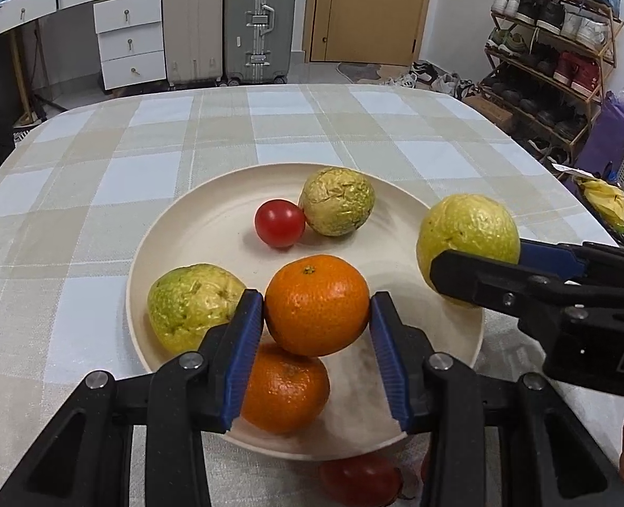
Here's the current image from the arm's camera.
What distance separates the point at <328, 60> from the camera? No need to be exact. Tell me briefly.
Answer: 2.4 m.
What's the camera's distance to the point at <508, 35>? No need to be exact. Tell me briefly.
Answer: It's roughly 1.3 m from the lens.
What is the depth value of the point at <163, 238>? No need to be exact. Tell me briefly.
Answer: Depth: 0.2 m.
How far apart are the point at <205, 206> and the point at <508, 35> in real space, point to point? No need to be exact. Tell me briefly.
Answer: approx 2.0 m
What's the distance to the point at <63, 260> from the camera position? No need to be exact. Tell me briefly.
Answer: It's about 0.2 m away.
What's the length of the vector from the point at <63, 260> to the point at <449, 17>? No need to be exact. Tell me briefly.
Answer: Just about 3.1 m.
